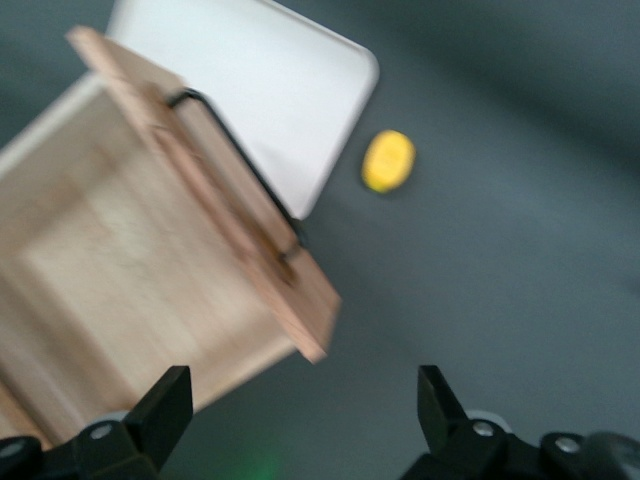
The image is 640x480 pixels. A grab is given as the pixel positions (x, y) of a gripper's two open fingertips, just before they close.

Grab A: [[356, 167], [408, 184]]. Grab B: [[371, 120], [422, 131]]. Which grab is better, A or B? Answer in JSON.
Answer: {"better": "A", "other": "slips"}

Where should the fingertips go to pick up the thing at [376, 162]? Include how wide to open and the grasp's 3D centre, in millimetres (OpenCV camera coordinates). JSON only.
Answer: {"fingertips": [[362, 156], [412, 168]], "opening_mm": 72, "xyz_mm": [88, -110, 543]}

